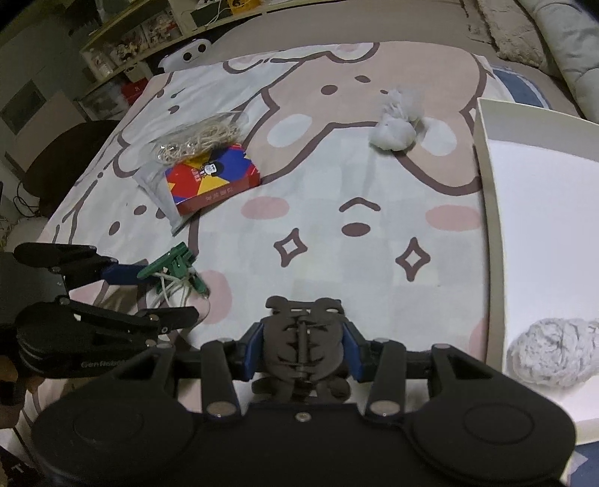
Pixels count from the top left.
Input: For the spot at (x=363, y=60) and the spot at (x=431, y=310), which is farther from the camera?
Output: spot at (x=363, y=60)
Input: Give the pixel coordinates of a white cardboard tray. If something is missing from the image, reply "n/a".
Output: (x=490, y=210)
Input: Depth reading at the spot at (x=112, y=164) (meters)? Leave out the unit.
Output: 0.361
